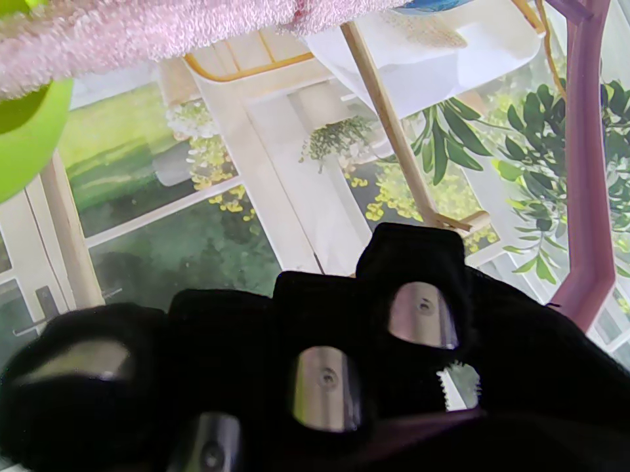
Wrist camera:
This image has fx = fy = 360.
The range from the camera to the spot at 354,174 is 49 centimeters.
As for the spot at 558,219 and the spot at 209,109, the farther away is the spot at 558,219.
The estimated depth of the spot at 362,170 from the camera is 50 centimeters.
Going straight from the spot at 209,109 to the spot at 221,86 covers 4 centimeters.
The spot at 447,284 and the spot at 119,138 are 48 centimeters apart.
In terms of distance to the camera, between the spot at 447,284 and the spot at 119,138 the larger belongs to the spot at 119,138.
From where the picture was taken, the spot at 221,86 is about 49 centimeters away.
